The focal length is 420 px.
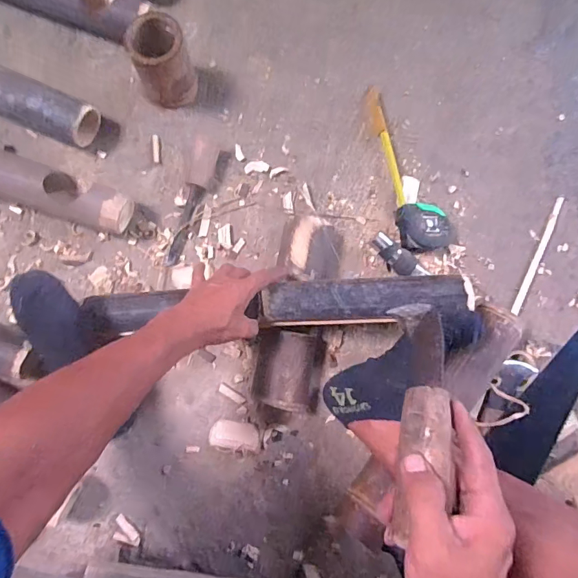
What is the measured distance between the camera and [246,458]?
616 millimetres

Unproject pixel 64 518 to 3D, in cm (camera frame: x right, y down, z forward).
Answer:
(-30.1, 30.4, 57.7)

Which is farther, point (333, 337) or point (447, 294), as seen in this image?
point (333, 337)

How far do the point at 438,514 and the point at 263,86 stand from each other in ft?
2.248

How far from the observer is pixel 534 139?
776 millimetres

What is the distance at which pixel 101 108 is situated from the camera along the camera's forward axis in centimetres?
68.1

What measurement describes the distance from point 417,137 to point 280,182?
0.873 ft

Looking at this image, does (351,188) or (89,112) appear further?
(351,188)

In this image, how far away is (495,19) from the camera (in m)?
0.817

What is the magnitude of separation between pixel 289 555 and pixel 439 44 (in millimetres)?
905

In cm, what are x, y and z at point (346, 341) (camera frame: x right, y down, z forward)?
(8.9, 7.9, 66.6)

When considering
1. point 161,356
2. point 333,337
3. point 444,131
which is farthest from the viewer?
point 444,131

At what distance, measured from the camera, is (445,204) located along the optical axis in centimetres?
73.3

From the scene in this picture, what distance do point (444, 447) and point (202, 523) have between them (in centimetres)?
41.8

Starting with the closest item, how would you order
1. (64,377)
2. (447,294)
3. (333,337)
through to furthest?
1. (64,377)
2. (447,294)
3. (333,337)

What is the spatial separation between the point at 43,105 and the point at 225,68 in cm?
30.2

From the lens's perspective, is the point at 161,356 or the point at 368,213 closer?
the point at 161,356

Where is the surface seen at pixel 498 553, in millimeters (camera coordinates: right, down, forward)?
(133, 167, 283)

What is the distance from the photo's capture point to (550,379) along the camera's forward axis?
636 millimetres

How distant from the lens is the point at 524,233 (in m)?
0.737

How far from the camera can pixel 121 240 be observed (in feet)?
2.127

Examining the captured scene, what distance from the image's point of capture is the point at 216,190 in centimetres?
67.9

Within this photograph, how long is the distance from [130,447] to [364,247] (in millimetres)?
466
